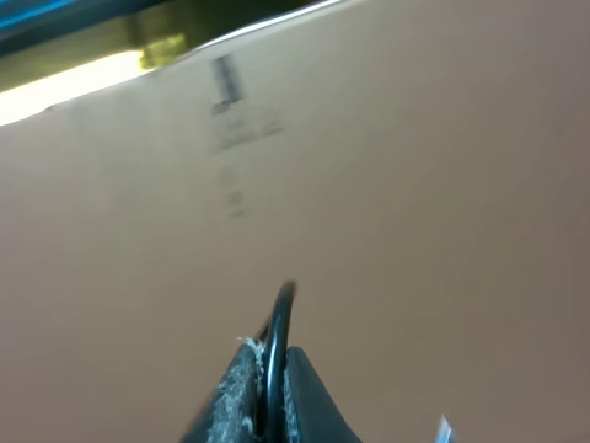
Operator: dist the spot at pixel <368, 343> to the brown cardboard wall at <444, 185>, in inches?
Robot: About 9.9 in.
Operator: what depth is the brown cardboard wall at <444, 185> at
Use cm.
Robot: About 55.1 cm.
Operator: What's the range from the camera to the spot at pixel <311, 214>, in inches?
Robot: About 21.6 in.
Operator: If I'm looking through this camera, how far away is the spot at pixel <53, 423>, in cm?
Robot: About 58.3 cm.
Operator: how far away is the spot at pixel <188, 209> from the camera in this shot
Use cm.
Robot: About 53.5 cm.
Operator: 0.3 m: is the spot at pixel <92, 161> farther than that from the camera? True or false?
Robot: True.
